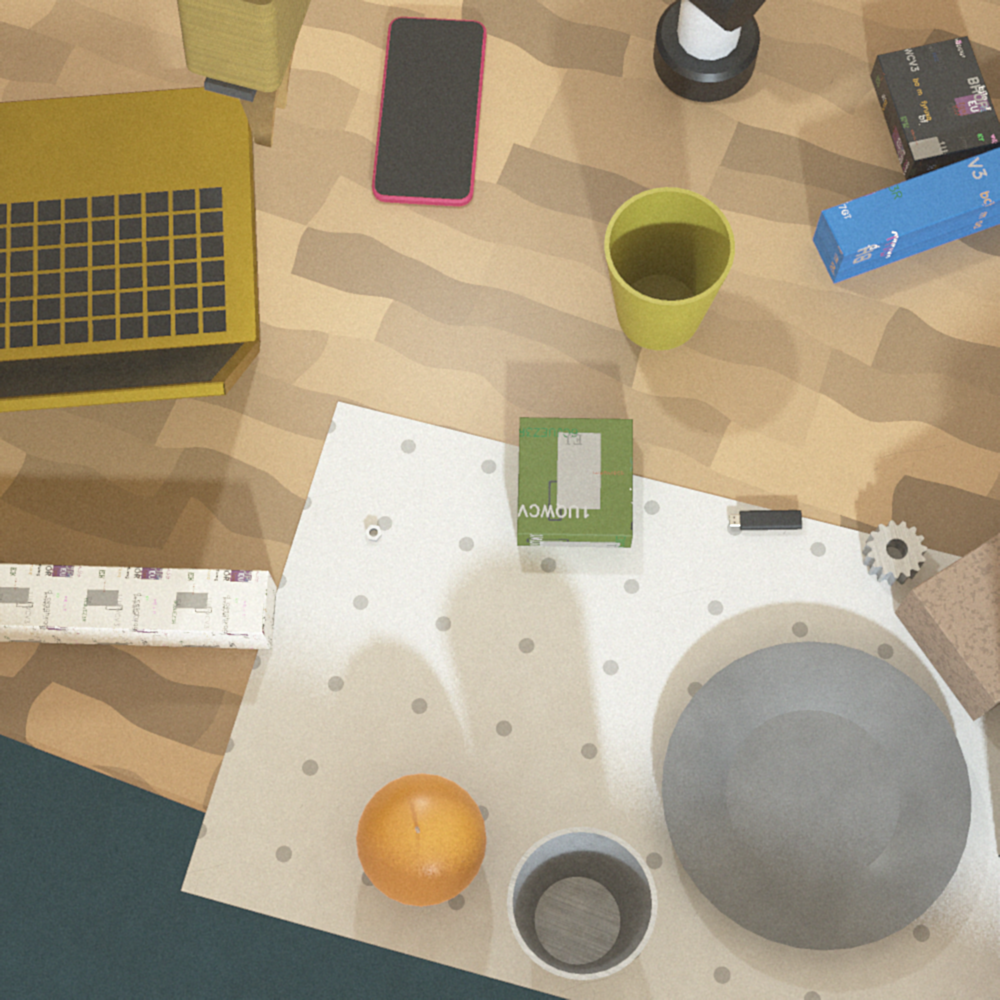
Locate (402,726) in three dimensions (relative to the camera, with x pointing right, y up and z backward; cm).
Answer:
(-6.3, -14.6, -114.7)

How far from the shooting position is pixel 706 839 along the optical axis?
1.109 meters

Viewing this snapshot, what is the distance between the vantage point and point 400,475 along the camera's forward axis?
47.27 inches

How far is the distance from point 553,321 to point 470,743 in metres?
0.300

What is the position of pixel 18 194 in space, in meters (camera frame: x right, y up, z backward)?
(-0.340, 0.216, -1.260)

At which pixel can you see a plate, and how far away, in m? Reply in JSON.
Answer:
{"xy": [816, 795], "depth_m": 1.124}

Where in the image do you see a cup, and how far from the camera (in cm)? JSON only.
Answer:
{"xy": [582, 903], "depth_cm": 110.6}

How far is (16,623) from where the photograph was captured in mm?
1129

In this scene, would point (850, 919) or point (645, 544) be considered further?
point (645, 544)

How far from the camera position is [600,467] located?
1.171 metres

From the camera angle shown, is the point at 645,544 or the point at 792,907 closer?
the point at 792,907

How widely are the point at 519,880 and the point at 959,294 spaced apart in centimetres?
52.2

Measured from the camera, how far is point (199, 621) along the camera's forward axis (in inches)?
44.39

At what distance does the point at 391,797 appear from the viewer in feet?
3.504

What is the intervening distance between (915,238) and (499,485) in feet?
1.086

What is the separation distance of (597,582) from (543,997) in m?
0.651

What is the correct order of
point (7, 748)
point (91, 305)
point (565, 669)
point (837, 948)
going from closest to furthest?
point (837, 948), point (565, 669), point (91, 305), point (7, 748)

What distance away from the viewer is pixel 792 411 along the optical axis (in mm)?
1211

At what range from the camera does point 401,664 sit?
116.0 centimetres
